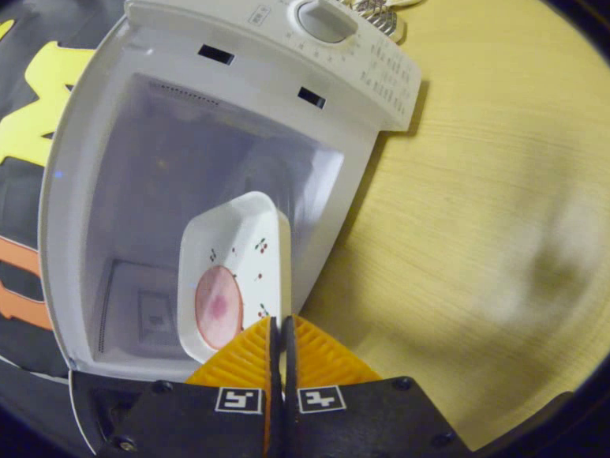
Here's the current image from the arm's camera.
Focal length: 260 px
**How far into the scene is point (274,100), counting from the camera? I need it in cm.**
16.2

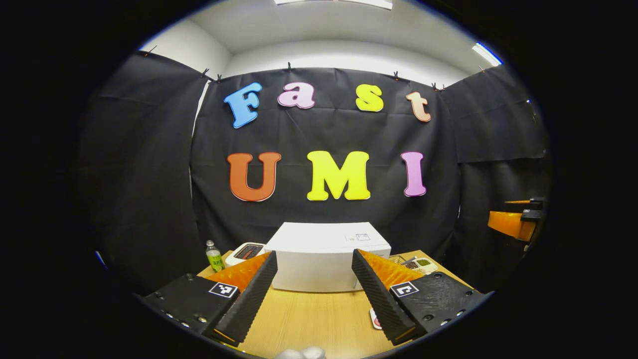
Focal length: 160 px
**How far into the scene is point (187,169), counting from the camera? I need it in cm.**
66.3

